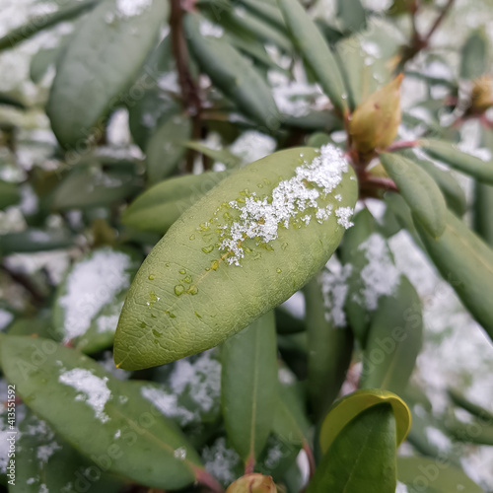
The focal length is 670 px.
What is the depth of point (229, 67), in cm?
25.2
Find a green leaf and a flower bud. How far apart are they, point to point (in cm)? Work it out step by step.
Green leaf: at (233, 259), depth ≈ 16.7 cm
Flower bud: at (377, 118), depth ≈ 21.4 cm
Difference in the image plane ≈ 6.3 cm
Depth difference = 21.4 − 16.7 = 4.7 cm
Straight-line distance = √(difference in the image plane² + depth difference²) = √(6.3² + 4.7²) = 7.9 cm
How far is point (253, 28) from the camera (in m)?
0.273
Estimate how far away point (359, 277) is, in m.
0.236
